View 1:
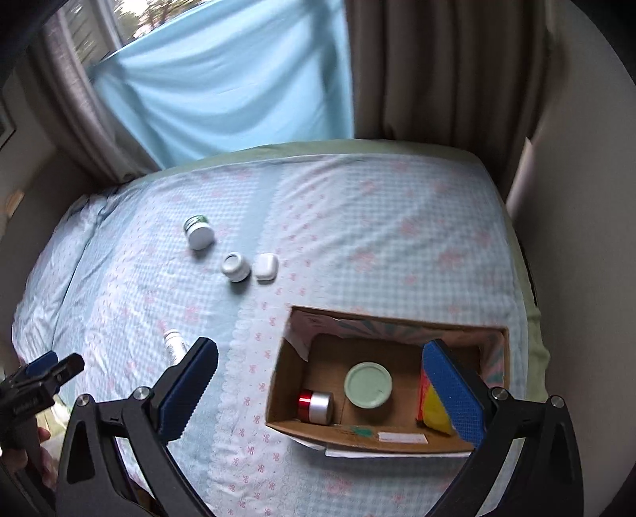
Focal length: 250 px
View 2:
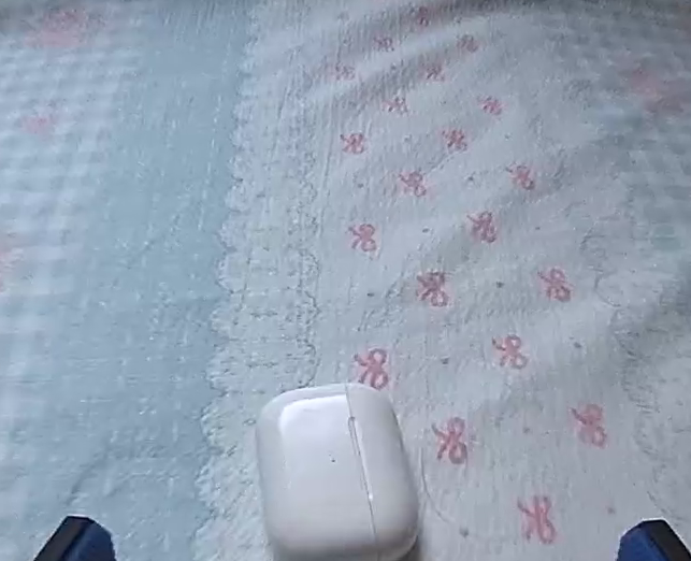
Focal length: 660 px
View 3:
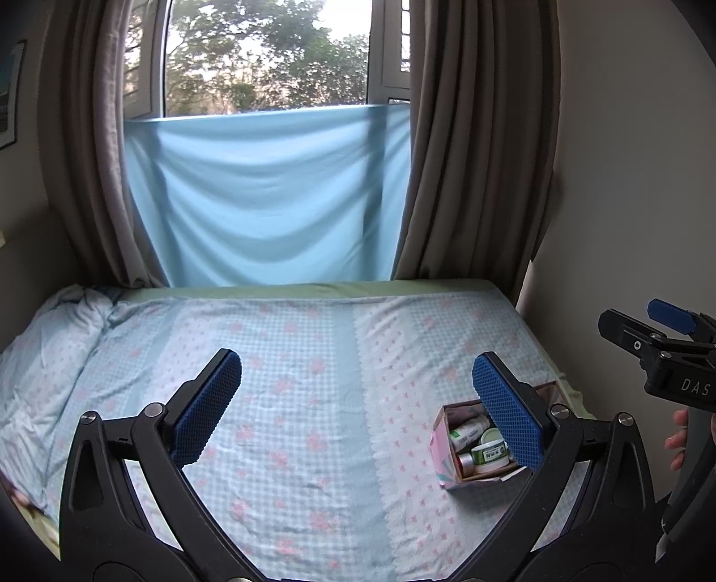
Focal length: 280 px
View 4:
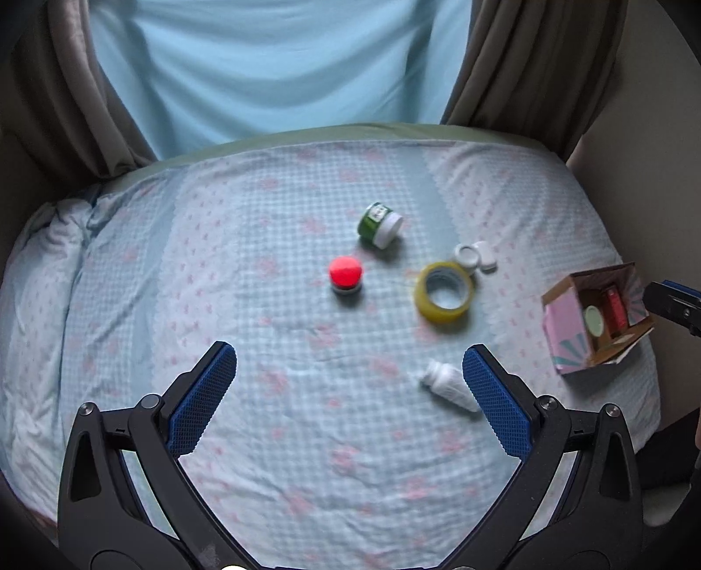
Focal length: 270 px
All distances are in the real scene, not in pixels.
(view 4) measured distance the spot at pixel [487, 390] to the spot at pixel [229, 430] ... 39.0 centimetres
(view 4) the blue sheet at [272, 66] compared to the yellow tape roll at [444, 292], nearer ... The yellow tape roll
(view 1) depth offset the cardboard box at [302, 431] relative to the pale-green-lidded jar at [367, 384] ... -6.0 centimetres
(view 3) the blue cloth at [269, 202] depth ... 103.5 centimetres
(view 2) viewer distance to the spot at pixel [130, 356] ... 22.7 centimetres
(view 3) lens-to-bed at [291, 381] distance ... 64.8 centimetres
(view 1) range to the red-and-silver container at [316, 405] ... 30.5 centimetres
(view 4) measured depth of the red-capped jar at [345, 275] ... 42.0 centimetres
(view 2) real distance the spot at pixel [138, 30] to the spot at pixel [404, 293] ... 25.7 centimetres
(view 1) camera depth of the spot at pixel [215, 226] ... 58.7 centimetres
